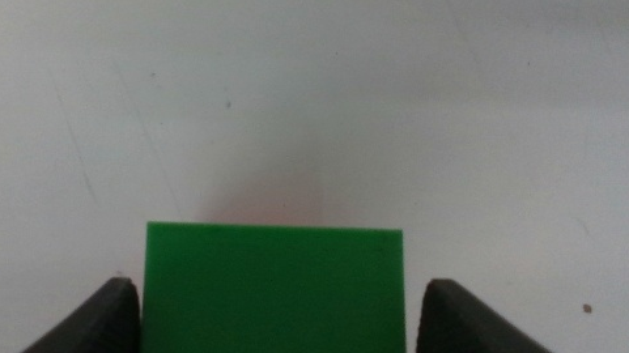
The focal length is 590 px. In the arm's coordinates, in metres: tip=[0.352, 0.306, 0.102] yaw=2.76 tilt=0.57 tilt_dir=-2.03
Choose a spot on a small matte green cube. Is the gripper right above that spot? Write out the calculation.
Small matte green cube: pixel (275, 300)
Where the gripper would land: (277, 326)
Offset right in the picture ≈ -0.001 m
Offset up in the picture ≈ 0.005 m
Picture right, in the arm's axes = (cos(yaw), sin(yaw)) = (cos(2.76), sin(2.76)) = (-0.928, 0.372)
Picture up, in the arm's axes = (-sin(yaw), cos(yaw)) = (-0.372, -0.928)
Move = offset right × picture right + offset up × picture up = -0.001 × (-0.928, 0.372) + 0.005 × (-0.372, -0.928) = (-0.001, -0.005) m
Goal = tip + move = (0.352, 0.306) + (-0.001, -0.005) = (0.351, 0.301) m
Distance to move = √((-0.001)² + (-0.005)²) = 0.005 m
Lined up (within 0.02 m)? 0.005 < 0.02, so yes
